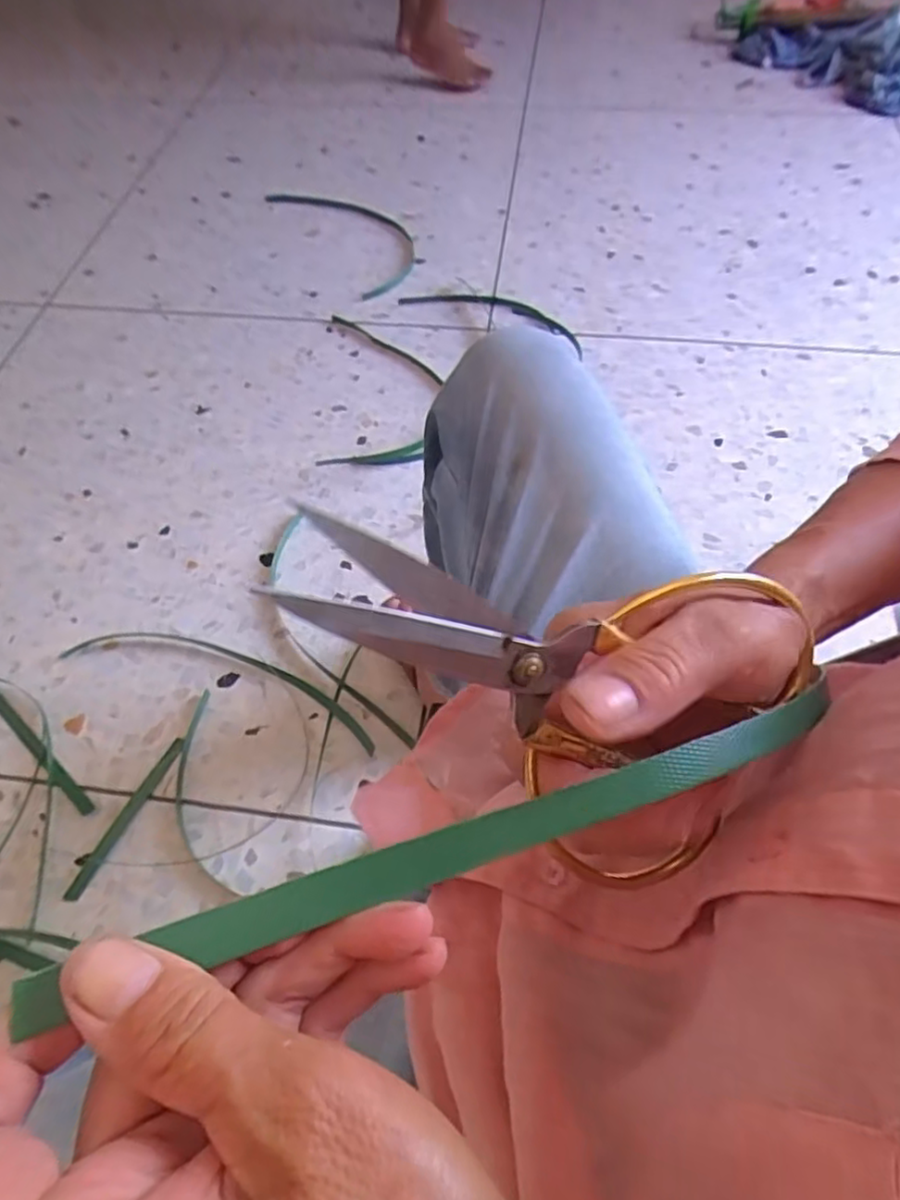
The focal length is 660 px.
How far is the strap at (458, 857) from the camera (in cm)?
17.9
